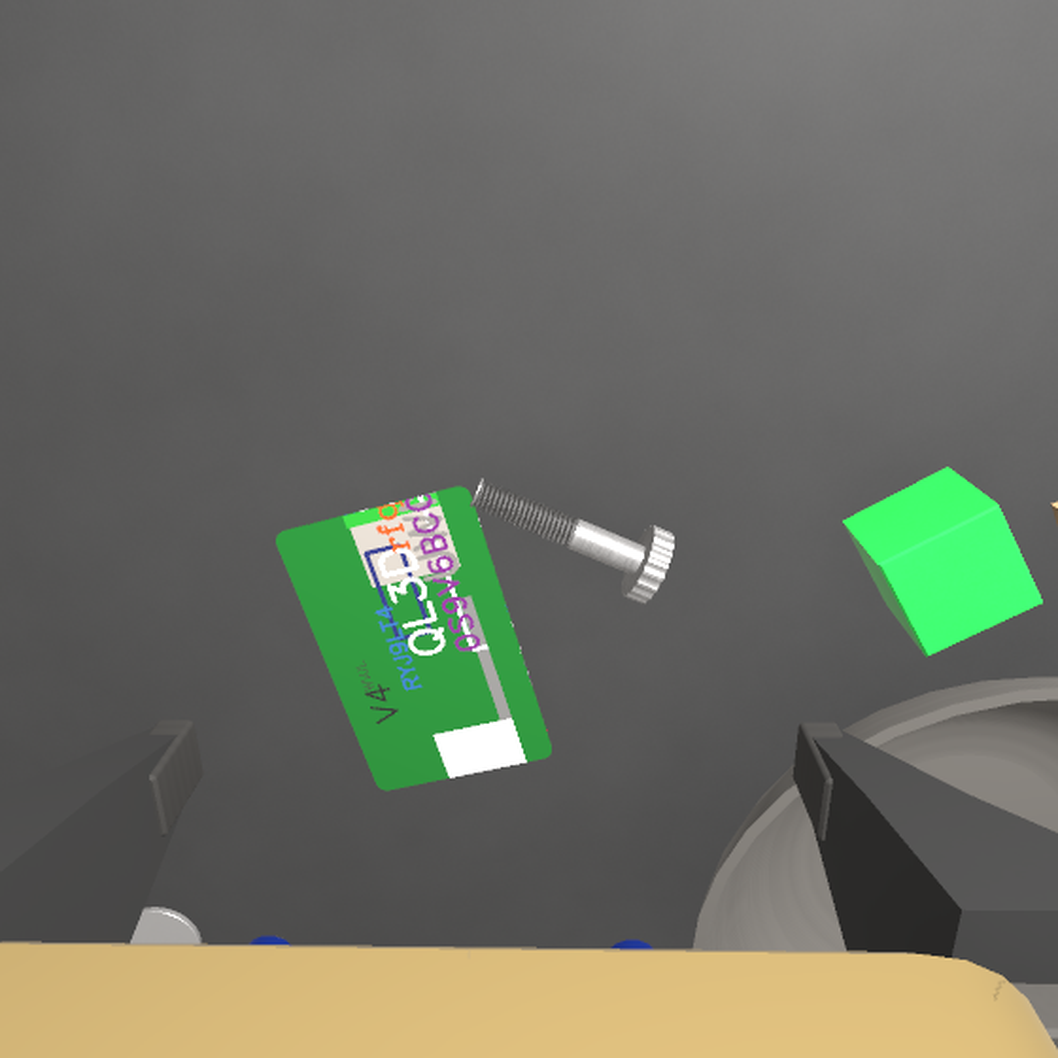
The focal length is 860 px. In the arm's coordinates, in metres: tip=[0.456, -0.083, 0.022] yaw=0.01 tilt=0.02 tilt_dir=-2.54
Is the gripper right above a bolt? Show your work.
Bolt: at (588, 539)
Where the gripper would land: (522, 534)
Gap right in the image ≈ 0.017 m
Gap up in the image ≈ 0.005 m
Image right, in the arm's axes = (cos(yaw), sin(yaw)) = (cos(0.01), sin(0.01)) = (1.000, 0.010)
Image up, in the arm's axes = (-sin(yaw), cos(yaw)) = (-0.010, 1.000)
Move = gap right × image right + gap up × image up = 0.017 × (1.000, 0.010) + 0.005 × (-0.010, 1.000) = (0.017, 0.005) m
New position = tip + move = (0.456, -0.083) + (0.017, 0.005) = (0.473, -0.078) m
Length of the move = √(0.017² + 0.005²) = 0.018 m
Lined up (within 0.02 m)? 0.018 < 0.02, so yes
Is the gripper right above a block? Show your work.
Block: at (943, 560)
Where the gripper would land: (522, 534)
Gap right in the image ≈ 0.096 m
Gap up in the image ≈ 0.006 m, after correcting for the viewing angle (in raw pixels, the point is below the landing spot)
Image right, in the arm's axes = (cos(yaw), sin(yaw)) = (cos(0.01), sin(0.01)) = (1.000, 0.010)
Image up, in the arm's axes = (-sin(yaw), cos(yaw)) = (-0.010, 1.000)
Move = gap right × image right + gap up × image up = 0.096 × (1.000, 0.010) + 0.006 × (-0.010, 1.000) = (0.096, 0.007) m
New position = tip + move = (0.456, -0.083) + (0.096, 0.007) = (0.552, -0.076) m
Length of the move = √(0.096² + 0.007²) = 0.096 m
Lined up (within 0.02 m)? 0.096 ≥ 0.02, so no
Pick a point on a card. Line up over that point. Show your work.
Card: at (418, 639)
Where the gripper would land: (522, 534)
Gap right in the image ≈ -0.029 m
Gap up in the image ≈ -0.031 m
Image right, in the arm's axes = (cos(yaw), sin(yaw)) = (cos(0.01), sin(0.01)) = (1.000, 0.010)
Image up, in the arm's axes = (-sin(yaw), cos(yaw)) = (-0.010, 1.000)
Move = gap right × image right + gap up × image up = -0.029 × (1.000, 0.010) + (-0.031) × (-0.010, 1.000) = (-0.029, -0.031) m
New position = tip + move = (0.456, -0.083) + (-0.029, -0.031) = (0.427, -0.114) m
Length of the move = √((-0.029)² + (-0.031)²) = 0.042 m
Lined up before moving (within 0.02 m)? 0.042 ≥ 0.02, so no
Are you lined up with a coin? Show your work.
Coin: at (165, 928)
Where the gripper would land: (522, 534)
Gap right in the image ≈ -0.118 m
Gap up in the image ≈ -0.137 m
Image right, in the arm's axes = (cos(yaw), sin(yaw)) = (cos(0.01), sin(0.01)) = (1.000, 0.010)
Image up, in the arm's axes = (-sin(yaw), cos(yaw)) = (-0.010, 1.000)
Move = gap right × image right + gap up × image up = -0.118 × (1.000, 0.010) + (-0.137) × (-0.010, 1.000) = (-0.117, -0.138) m
New position = tip + move = (0.456, -0.083) + (-0.117, -0.138) = (0.339, -0.221) m
Length of the move = √((-0.117)² + (-0.138)²) = 0.181 m
Lined up (within 0.02 m)? 0.181 ≥ 0.02, so no
